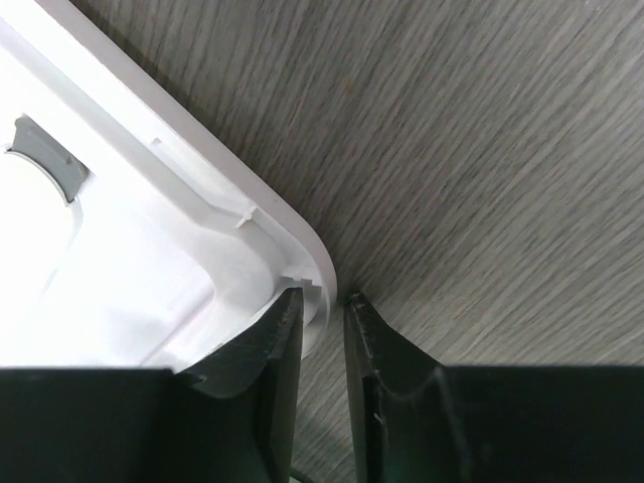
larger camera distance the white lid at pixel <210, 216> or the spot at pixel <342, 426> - the spot at pixel <342, 426>
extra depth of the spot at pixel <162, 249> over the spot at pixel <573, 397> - 12.2 cm
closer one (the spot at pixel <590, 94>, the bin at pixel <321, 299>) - the spot at pixel <590, 94>
